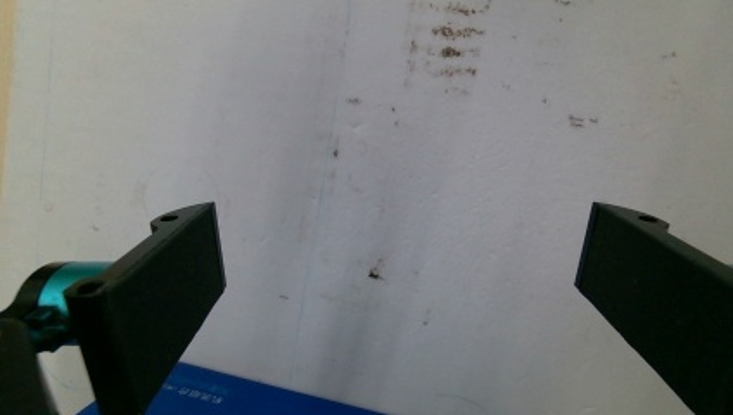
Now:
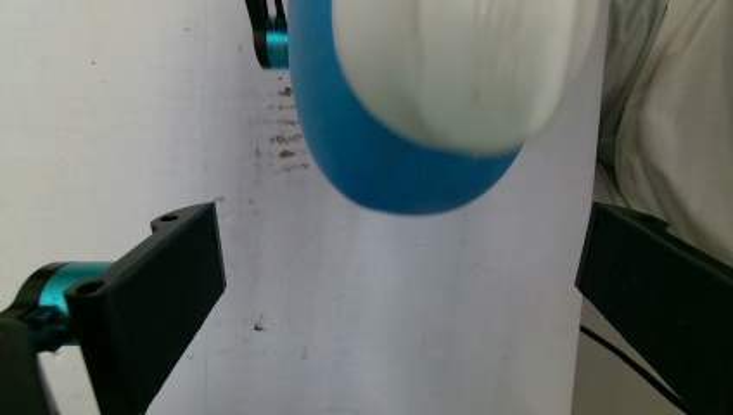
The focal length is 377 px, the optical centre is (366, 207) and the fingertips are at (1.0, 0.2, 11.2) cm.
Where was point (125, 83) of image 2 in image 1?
out of view
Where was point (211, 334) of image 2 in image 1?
[314, 273]
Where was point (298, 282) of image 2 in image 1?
[435, 224]
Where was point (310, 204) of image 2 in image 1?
[470, 124]
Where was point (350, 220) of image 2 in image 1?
[519, 152]
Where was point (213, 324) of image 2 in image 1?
[319, 260]
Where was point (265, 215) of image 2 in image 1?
[409, 129]
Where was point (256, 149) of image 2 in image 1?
[412, 41]
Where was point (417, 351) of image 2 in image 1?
[575, 342]
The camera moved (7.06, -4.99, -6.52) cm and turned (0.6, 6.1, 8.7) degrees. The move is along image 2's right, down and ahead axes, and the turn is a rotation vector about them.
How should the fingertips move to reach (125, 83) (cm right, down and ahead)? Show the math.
Same point in image 1: out of view, so can't triangulate
Depth by eye ~ 27.0 cm
Right of the camera ~ -17.5 cm
Down from the camera ~ -9.0 cm
From the fingertips = (right, down, depth) - fingertips = (-17.5, -9.0, 27.0) - (1.0, 0.2, 11.2) = (-18.5, -9.2, 15.8) cm
Between the fingers? no
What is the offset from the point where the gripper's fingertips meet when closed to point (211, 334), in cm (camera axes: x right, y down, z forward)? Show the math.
Same point in image 1: (314, 273)
Lens distortion: small
With the camera's turn undone = (314, 273) rotated by (-0.6, -6.1, -8.7) degrees = (284, 289)
Disparity in x = 284 - 211 = 73 px
Pixels from centre = 284 - 366 = -82 px
Depth = (focal length * move right - pixels from centre * move ahead) / disparity = (377 * 7.06 - (-82) * (-6.52)) / 73 = (2661.62 - 534.64) / 73 = 2126.98 / 73 = 29.1 cm
Right of the camera = (x - centre x) * depth / focal length = (211 - 366) * 29.1 / 377 = -12.0 cm
Down from the camera = (y - centre y) * depth / focal length = (334 - 207) * 29.1 / 377 = 9.8 cm
From the fingertips = (right, down, depth) - fingertips = (-12.0, 9.8, 29.1) - (1.0, 0.2, 11.2) = (-13.0, 9.6, 17.9) cm
Between the fingers? no
